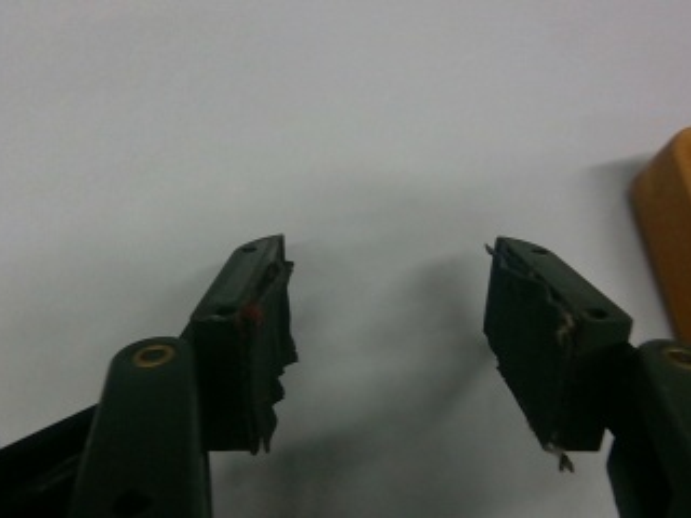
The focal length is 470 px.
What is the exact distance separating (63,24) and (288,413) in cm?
14.5

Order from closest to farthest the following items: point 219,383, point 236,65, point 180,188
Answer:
1. point 219,383
2. point 180,188
3. point 236,65

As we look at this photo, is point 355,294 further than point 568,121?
No

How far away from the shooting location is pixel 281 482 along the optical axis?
0.09 metres

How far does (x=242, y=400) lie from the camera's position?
0.07 meters

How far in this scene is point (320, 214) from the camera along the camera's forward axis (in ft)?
0.40

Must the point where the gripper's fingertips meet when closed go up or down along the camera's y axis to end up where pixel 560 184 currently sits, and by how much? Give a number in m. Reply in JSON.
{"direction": "up", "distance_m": 0.027}

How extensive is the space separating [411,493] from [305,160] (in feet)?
0.28

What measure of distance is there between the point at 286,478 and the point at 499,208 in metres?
0.09

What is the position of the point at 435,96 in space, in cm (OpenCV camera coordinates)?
(2.8, -5.0, 14.3)

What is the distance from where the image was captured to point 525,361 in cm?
7.9

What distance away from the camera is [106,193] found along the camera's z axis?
4.80 inches

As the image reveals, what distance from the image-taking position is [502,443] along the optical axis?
0.324 ft

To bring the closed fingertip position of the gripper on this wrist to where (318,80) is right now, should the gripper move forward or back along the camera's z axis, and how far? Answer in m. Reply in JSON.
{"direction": "forward", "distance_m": 0.031}

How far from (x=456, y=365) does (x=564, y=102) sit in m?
0.09

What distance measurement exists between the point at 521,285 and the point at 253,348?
0.152ft

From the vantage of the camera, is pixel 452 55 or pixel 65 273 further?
pixel 452 55

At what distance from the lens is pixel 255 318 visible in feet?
0.24

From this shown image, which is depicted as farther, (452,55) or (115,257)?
(452,55)

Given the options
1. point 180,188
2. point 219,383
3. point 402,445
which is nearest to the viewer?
point 219,383

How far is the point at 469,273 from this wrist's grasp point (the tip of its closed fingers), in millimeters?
21

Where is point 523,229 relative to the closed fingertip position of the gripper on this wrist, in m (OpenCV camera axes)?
(0.037, -0.014, 0.011)

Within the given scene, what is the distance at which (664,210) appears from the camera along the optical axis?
0.379ft

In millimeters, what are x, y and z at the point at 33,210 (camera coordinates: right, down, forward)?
(-80, -12, 119)

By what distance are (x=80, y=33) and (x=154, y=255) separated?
8.9 cm

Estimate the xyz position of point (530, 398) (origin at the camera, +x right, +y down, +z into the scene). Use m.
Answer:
(0.030, 0.023, 0.077)

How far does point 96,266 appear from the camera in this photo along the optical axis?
11.3 centimetres
